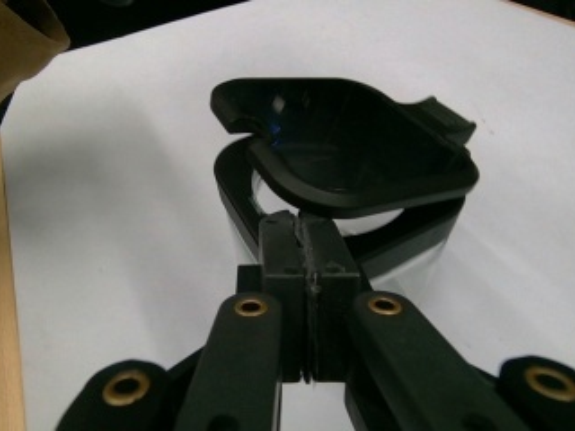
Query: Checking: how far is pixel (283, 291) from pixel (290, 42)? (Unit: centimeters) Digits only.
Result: 35.9
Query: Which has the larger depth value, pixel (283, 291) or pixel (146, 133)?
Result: pixel (146, 133)
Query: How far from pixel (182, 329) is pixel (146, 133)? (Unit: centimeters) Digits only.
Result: 17.0
